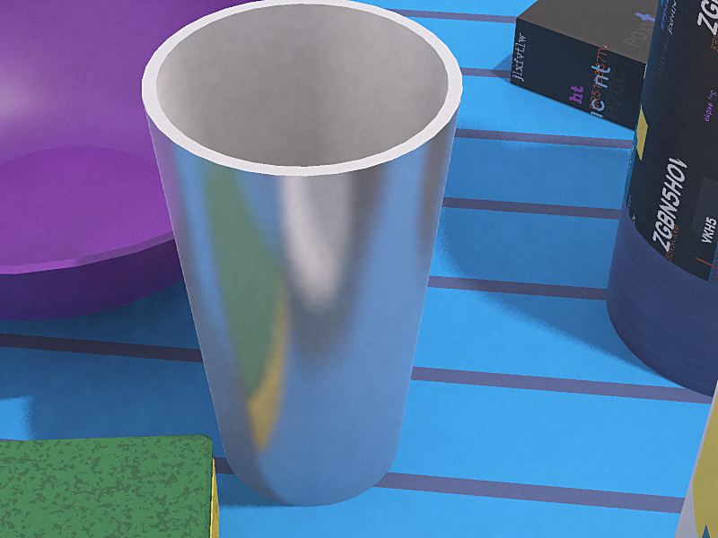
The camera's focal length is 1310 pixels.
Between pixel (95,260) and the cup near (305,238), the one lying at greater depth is pixel (95,260).
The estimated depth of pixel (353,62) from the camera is 12.1 inches.
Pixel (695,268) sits 13.5 inches from the camera.
